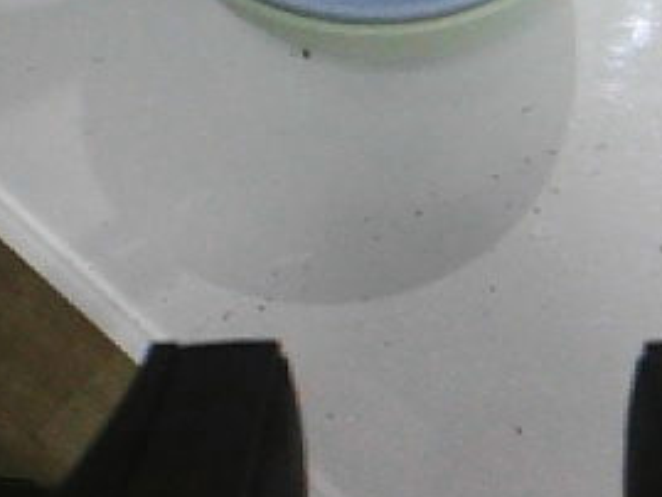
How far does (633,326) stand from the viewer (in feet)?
1.031

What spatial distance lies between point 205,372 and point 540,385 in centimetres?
21.8

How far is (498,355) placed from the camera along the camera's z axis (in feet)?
1.034

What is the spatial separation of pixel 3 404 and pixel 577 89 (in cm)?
87.9

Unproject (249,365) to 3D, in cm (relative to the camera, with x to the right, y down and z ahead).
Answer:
(-0.7, 1.0, 10.5)

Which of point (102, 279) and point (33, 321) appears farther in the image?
point (33, 321)

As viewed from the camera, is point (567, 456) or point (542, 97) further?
point (542, 97)

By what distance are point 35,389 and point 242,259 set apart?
2.734ft

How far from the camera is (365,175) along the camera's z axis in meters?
0.333

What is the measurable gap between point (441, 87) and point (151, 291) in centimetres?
9.7

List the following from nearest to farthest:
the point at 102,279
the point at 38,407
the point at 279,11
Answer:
the point at 279,11 < the point at 102,279 < the point at 38,407

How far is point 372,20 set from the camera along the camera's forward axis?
27.7 cm

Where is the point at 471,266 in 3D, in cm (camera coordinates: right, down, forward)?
(3.7, 0.5, 32.2)

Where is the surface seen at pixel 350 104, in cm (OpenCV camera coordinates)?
(0.5, -4.0, 33.9)

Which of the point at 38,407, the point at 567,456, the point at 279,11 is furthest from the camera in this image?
the point at 38,407

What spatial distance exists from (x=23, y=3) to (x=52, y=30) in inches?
0.51

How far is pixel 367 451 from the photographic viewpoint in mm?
311

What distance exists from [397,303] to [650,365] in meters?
0.217

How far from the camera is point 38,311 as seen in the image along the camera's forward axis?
1.138 meters

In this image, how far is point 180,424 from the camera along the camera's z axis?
0.099 meters

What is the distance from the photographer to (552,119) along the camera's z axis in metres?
0.333

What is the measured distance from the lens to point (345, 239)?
0.328 metres
